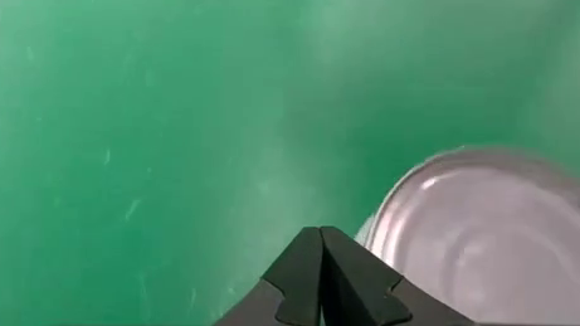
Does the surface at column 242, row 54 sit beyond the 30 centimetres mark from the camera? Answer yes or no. No
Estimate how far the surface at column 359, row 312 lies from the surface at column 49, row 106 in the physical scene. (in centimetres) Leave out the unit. 13.2
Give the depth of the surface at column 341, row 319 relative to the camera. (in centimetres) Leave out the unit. 7.9
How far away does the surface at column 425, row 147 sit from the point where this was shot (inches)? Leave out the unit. 6.2
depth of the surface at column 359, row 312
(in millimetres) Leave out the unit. 66
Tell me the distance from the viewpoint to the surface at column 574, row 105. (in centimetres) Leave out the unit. 17.9
